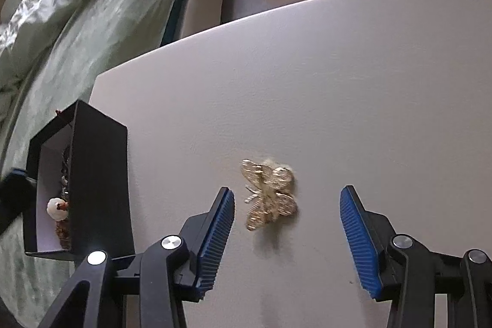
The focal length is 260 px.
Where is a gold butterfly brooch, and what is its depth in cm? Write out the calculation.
Position in the image: (269, 194)
Edge pixels: (249, 195), (293, 191)
Span in the image = √((293 − 249)² + (195 − 191)²) = 44 px
Real span ≈ 2.7 cm
Distance = focal length × real span ÷ span in the image = 260 × 2.7 ÷ 44 = 16.0 cm
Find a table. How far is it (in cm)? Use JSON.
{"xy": [370, 91], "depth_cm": 16.0}
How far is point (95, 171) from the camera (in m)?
0.156
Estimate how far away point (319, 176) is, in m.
0.150
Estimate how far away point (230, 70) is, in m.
0.199
